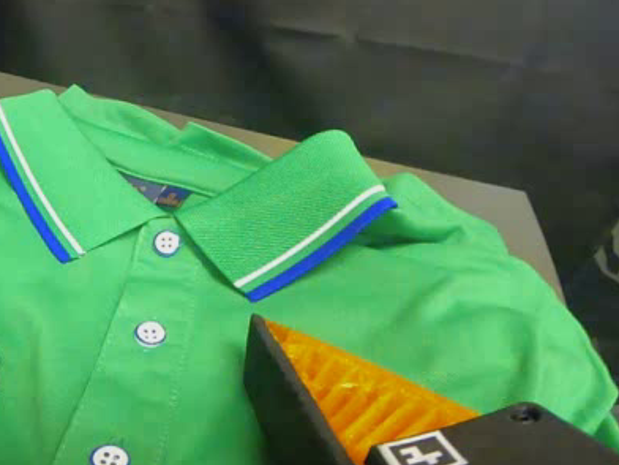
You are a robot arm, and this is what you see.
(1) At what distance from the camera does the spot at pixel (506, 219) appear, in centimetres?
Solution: Roughly 30.3 cm
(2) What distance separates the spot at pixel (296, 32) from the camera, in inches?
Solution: Roughly 29.7 in
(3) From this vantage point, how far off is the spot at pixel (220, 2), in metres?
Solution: Roughly 0.717 m
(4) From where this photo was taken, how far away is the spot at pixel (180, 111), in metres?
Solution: Roughly 0.832 m
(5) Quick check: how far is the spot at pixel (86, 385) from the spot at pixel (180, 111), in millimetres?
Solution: Roughly 766 mm
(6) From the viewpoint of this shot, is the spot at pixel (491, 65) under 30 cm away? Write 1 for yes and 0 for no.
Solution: 0
